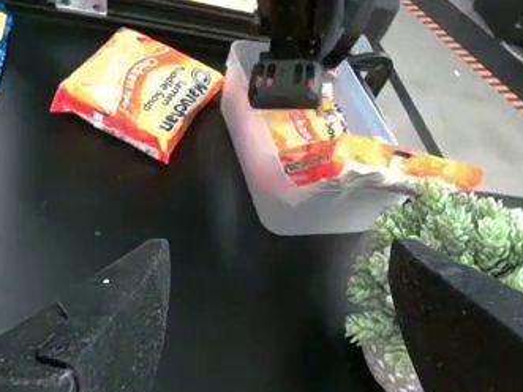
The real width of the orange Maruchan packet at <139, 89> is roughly 10.5 centimeters.
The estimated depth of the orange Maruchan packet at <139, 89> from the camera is 43.8 centimeters.
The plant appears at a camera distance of 28.7 centimeters.
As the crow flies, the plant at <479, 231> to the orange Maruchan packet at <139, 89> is 28.7 centimeters.
